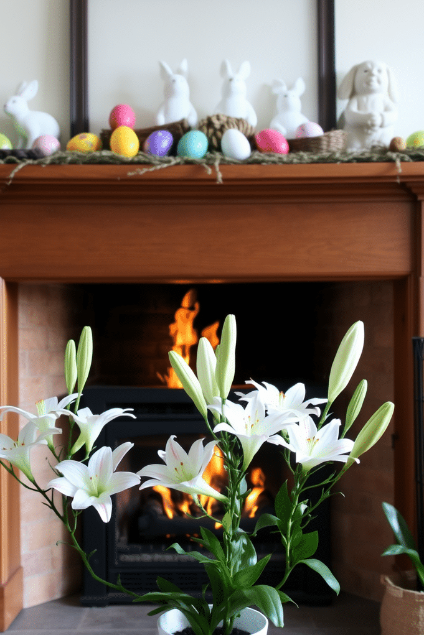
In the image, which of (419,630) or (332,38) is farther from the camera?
(332,38)

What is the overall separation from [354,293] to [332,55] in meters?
0.81

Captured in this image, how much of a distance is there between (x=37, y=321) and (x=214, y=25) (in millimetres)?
1168

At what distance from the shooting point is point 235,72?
7.64 ft

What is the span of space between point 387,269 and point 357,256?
104 mm

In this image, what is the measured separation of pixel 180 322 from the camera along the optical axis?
2796mm

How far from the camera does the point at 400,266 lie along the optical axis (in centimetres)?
219

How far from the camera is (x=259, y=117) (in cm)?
238

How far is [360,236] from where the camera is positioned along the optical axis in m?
2.19

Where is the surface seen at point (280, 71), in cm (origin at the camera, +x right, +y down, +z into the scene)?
(23, -82, 238)

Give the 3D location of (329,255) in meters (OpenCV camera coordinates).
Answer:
(0.36, -0.19, 2.19)

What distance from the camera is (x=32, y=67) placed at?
2347 millimetres

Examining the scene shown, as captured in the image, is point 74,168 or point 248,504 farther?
point 248,504

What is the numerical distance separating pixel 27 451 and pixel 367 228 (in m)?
1.66

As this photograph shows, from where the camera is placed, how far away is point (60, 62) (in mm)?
2350

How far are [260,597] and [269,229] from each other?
1.54m

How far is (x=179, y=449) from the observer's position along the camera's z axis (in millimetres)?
707

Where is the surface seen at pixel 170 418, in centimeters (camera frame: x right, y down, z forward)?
(-14, 34, 234)

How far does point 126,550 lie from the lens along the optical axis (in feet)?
7.81

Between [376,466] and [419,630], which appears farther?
[376,466]

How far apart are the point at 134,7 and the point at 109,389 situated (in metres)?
1.28
